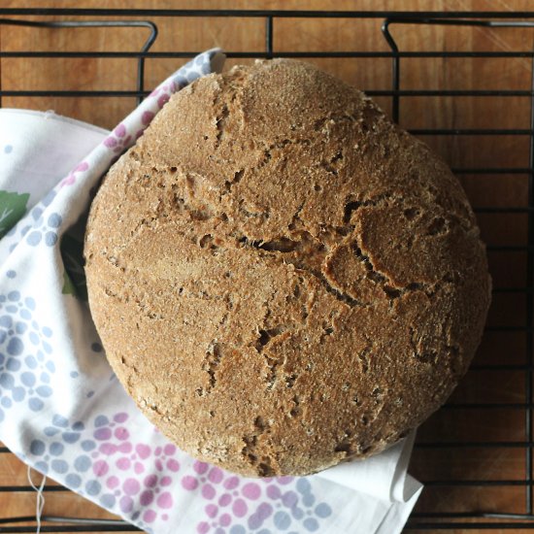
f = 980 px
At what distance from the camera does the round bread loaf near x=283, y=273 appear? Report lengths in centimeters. approximately 49.4 cm
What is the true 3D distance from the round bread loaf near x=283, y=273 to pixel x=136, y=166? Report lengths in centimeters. approximately 10.1 cm
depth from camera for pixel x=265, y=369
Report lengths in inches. approximately 19.5 in
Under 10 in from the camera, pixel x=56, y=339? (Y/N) N
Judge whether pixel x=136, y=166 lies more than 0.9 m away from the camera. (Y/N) N
